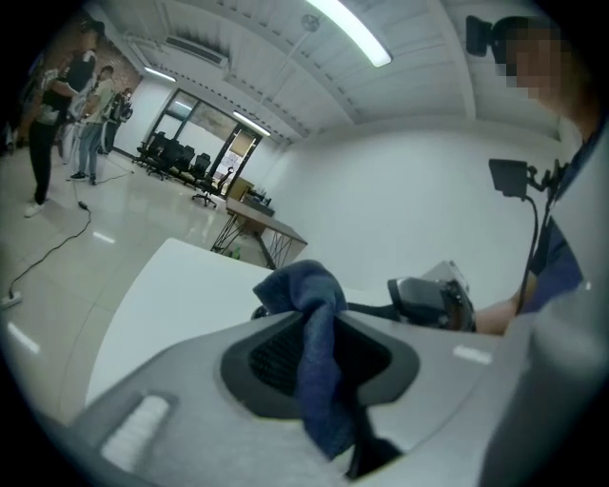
(1) what is distance of point (309, 244) to the camera
Use m.
Solution: 1.78 meters
(2) what is distance of point (261, 330) to the camera
Use m.
Solution: 0.07 meters
(3) what is distance of point (348, 194) to the camera
Use m.
Solution: 1.62 meters
(4) what is distance of point (343, 185) to the camera
Use m.
Solution: 1.73 meters
(5) what is distance of point (236, 240) to the camera
Use m.
Solution: 2.43 meters
(6) what is distance of point (283, 185) to the camera
Use m.
Solution: 3.11 meters
(7) I'd like the distance from the camera to point (405, 263). Use m.
Solution: 0.95 meters
(8) I'm wondering how far point (236, 240) is from point (348, 194). Use m.
Solution: 2.05 meters
